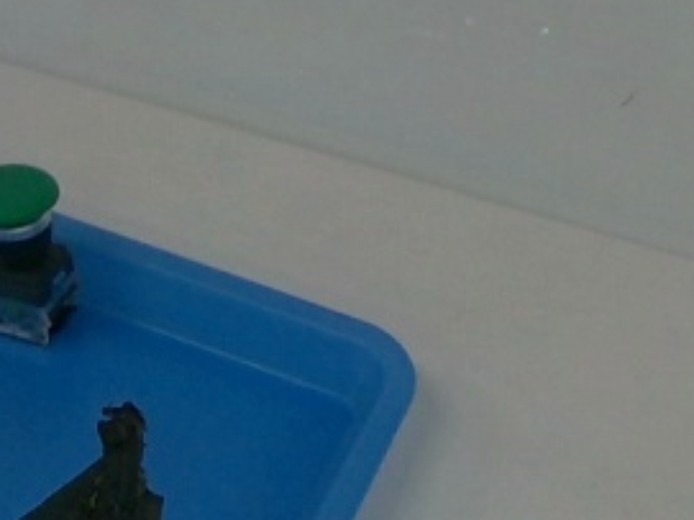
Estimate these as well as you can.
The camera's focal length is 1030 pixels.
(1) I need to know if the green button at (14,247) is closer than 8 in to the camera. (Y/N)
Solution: N
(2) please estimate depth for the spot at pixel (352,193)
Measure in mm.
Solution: I'd say 592 mm.
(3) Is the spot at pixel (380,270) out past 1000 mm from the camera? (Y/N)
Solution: N
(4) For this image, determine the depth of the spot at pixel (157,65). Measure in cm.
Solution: 65.9 cm or so.
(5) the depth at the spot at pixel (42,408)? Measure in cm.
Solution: That's 45.3 cm.
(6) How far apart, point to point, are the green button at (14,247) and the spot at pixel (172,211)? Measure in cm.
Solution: Around 13.0 cm.
